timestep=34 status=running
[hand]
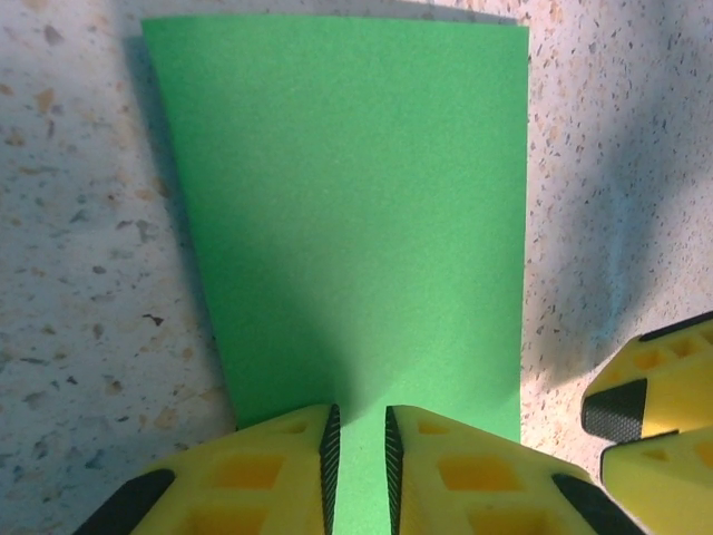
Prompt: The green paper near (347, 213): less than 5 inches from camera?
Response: Yes

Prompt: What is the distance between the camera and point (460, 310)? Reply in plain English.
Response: In this image, the depth of point (460, 310) is roughly 4.9 inches.

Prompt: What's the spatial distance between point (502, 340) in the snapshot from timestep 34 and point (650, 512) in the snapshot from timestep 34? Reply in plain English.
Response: The 3D distance between point (502, 340) in the snapshot from timestep 34 and point (650, 512) in the snapshot from timestep 34 comes to 2.4 inches.

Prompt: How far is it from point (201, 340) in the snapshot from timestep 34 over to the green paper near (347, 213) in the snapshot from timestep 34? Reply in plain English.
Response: The estimated distance from the green paper near (347, 213) in the snapshot from timestep 34 to point (201, 340) in the snapshot from timestep 34 is 1.5 inches.

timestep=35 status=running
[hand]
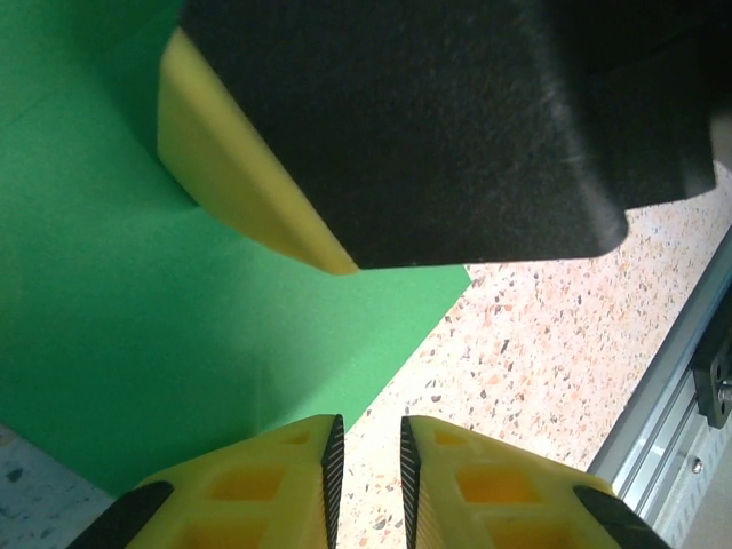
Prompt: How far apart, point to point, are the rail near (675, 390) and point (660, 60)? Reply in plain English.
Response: The rail near (675, 390) and point (660, 60) are 11.1 inches apart.

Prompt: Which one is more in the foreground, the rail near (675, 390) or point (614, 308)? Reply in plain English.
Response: Of the two, the rail near (675, 390) and point (614, 308), the one nearest the camera is point (614, 308).

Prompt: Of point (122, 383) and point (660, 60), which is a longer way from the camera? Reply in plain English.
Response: From the camera's viewpoint, the farther of point (122, 383) and point (660, 60) is point (122, 383).

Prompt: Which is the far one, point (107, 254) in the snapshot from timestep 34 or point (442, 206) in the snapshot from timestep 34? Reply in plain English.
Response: Out of point (107, 254) in the snapshot from timestep 34 and point (442, 206) in the snapshot from timestep 34, the one further from the camera is point (442, 206) in the snapshot from timestep 34.

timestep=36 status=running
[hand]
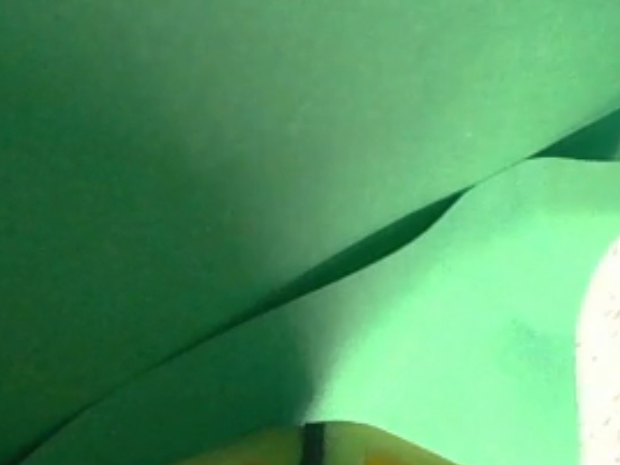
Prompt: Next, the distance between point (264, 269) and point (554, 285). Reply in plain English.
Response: A straight line from point (264, 269) to point (554, 285) would be 2.2 inches long.

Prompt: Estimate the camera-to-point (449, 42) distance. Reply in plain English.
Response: The depth of point (449, 42) is 2.9 inches.

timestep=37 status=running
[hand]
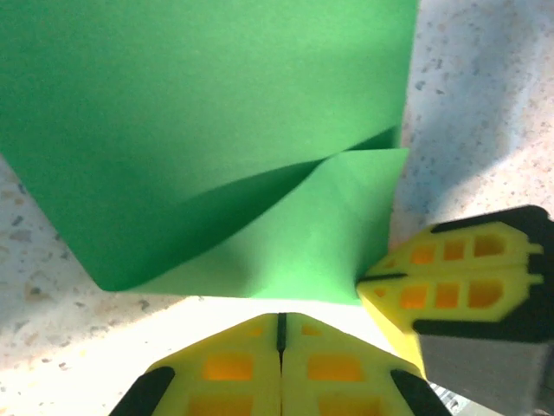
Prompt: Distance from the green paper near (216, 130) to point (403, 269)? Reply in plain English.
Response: A straight line from point (403, 269) to the green paper near (216, 130) would be 3.6 inches long.

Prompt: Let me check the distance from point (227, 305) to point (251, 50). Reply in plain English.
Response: The actual distance between point (227, 305) and point (251, 50) is close to 3.0 inches.

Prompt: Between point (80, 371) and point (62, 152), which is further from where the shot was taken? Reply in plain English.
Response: For point (62, 152) versus point (80, 371), the deeper object is point (80, 371).

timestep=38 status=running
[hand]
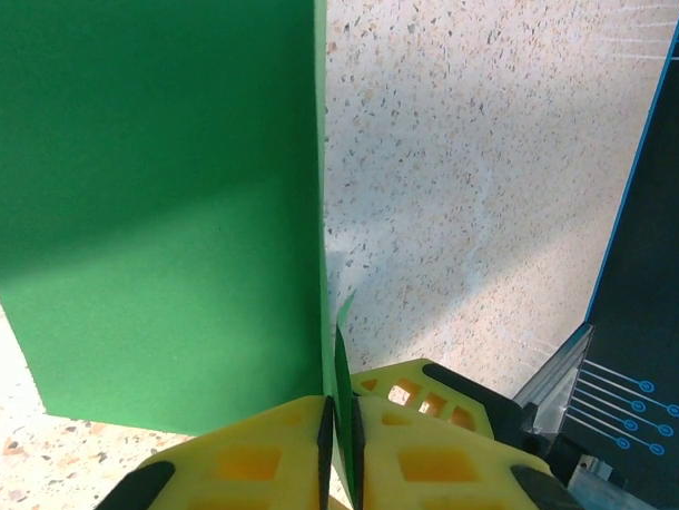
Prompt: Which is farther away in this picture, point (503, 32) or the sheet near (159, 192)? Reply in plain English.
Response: Of point (503, 32) and the sheet near (159, 192), the one farther from the camera is point (503, 32).

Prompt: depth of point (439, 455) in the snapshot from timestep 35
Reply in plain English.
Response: Looking through the camera, point (439, 455) in the snapshot from timestep 35 is about 2.8 inches away.

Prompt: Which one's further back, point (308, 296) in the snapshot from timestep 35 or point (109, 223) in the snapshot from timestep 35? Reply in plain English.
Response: Comparing point (308, 296) in the snapshot from timestep 35 with point (109, 223) in the snapshot from timestep 35, the object at greater depth is point (308, 296) in the snapshot from timestep 35.

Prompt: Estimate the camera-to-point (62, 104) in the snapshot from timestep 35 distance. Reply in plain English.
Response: Measured from the camera, point (62, 104) in the snapshot from timestep 35 is 2.8 inches away.

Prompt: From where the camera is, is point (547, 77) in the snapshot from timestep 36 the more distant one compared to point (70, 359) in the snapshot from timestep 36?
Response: Yes

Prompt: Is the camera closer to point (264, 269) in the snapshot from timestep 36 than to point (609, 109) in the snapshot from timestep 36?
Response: Yes

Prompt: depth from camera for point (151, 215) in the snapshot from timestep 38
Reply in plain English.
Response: The camera sees point (151, 215) in the snapshot from timestep 38 at a depth of 4.5 inches.

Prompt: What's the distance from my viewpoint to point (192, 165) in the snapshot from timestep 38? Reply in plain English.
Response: Relative to the camera, point (192, 165) in the snapshot from timestep 38 sits at a depth of 4.7 inches.

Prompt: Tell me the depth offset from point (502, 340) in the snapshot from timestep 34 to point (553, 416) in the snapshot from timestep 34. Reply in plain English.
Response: Seen from the camera, point (553, 416) in the snapshot from timestep 34 lies further off than point (502, 340) in the snapshot from timestep 34 by about 1.3 inches.

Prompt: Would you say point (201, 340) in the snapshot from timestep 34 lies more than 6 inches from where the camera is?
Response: No

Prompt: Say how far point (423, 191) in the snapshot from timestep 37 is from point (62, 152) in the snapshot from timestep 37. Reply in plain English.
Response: The vector from point (423, 191) in the snapshot from timestep 37 to point (62, 152) in the snapshot from timestep 37 has a length of 5.1 inches.

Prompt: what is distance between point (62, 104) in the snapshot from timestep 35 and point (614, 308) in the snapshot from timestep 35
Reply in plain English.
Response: The straight-line distance between point (62, 104) in the snapshot from timestep 35 and point (614, 308) in the snapshot from timestep 35 is 8.2 inches.

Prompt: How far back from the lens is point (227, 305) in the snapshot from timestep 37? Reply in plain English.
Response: The depth of point (227, 305) in the snapshot from timestep 37 is 4.3 inches.

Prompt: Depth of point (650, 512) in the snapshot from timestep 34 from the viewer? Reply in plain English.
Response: Point (650, 512) in the snapshot from timestep 34 appears at a camera distance of 4.7 inches.

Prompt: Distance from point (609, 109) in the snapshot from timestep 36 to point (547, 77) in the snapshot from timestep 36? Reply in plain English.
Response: The distance from point (547, 77) in the snapshot from timestep 36 to point (609, 109) in the snapshot from timestep 36 is 0.7 inches.

